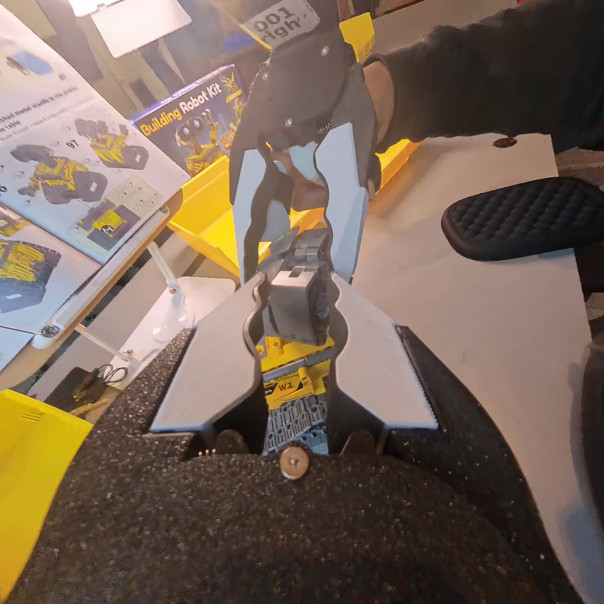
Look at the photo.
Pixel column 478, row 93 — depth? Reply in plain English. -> Relative to the camera, pixel column 478, row 93 sits at a depth of 21.4 centimeters.
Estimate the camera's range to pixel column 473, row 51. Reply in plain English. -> The z-distance from the camera to pixel column 473, row 51 is 20.1 centimeters.
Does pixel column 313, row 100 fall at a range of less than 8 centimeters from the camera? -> no
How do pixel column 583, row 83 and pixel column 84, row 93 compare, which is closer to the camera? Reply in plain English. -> Of pixel column 84, row 93 and pixel column 583, row 83, the one nearer the lens is pixel column 583, row 83.
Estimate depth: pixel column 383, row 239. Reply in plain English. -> The z-distance from the camera to pixel column 383, row 239 is 41.4 centimeters.
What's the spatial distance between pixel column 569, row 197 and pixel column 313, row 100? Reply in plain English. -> The vector from pixel column 569, row 197 to pixel column 313, row 100 has a length of 38.2 centimeters.
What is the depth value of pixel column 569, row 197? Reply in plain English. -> The distance from the camera to pixel column 569, row 197 is 32.9 centimeters.
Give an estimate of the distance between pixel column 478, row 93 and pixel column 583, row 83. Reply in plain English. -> Measured point to point, pixel column 478, row 93 and pixel column 583, row 83 are 8.4 centimeters apart.
